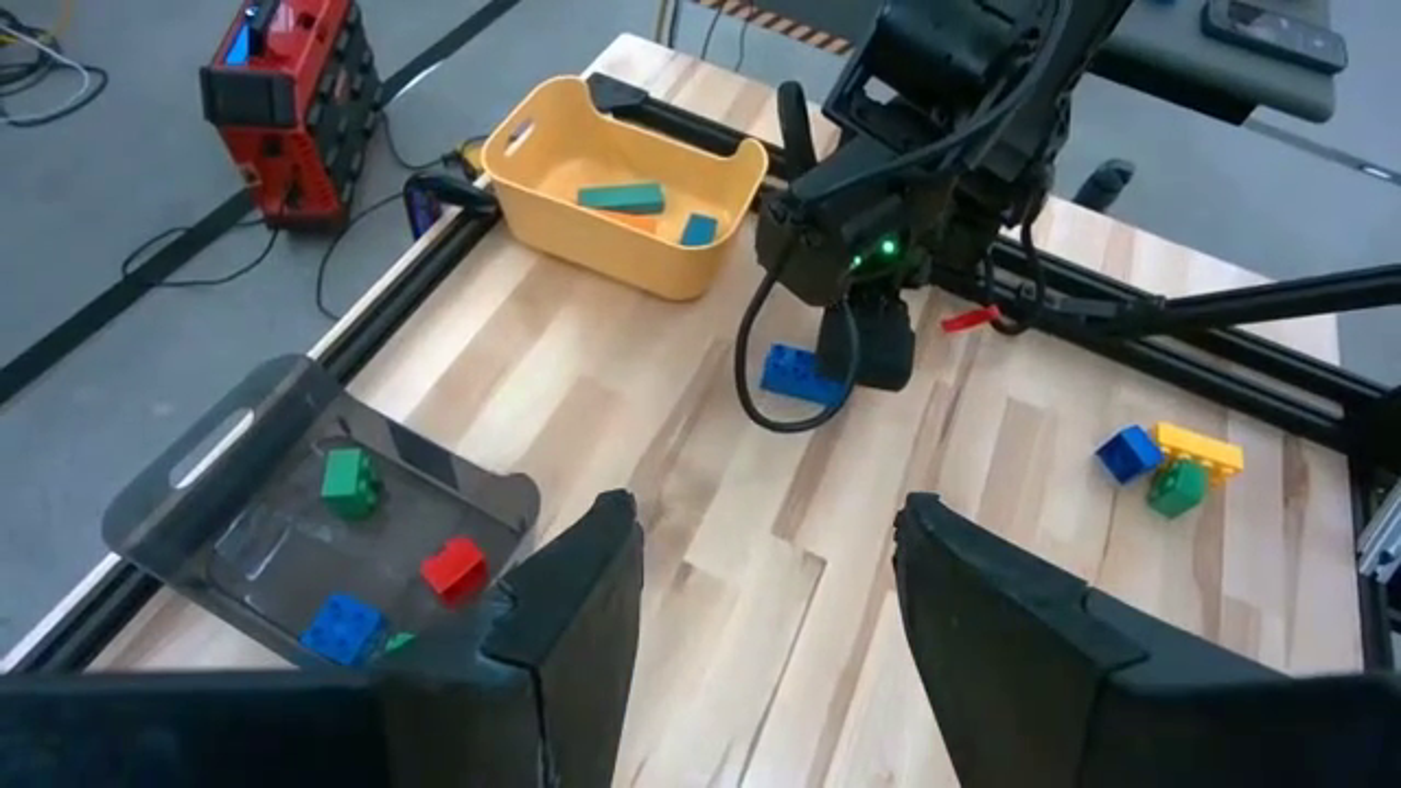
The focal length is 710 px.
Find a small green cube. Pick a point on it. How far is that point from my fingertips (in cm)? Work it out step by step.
Where the fingertips would meet: at (772, 525), depth ≈ 11.0 cm
Small green cube: at (1178, 482), depth ≈ 50.8 cm
Ahead = object depth − fingertip depth = 50.8 − 11.0 = 39.8 cm
Right of the fingertips ≈ 33.1 cm
Down from the fingertips ≈ 4.0 cm
Distance = √(ahead² + right² + down²) = √(39.8² + 33.1² + 4.0²) = 51.9 cm
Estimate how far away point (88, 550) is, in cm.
122.2
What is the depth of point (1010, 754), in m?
0.073
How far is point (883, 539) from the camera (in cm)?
49.2
